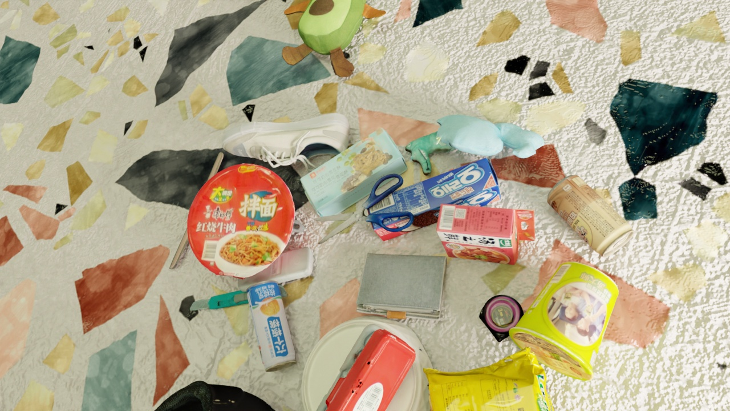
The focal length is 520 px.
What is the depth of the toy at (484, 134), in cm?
82.6
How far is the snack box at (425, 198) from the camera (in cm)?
83.1
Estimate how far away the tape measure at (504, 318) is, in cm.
73.7
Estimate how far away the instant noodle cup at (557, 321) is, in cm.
68.2
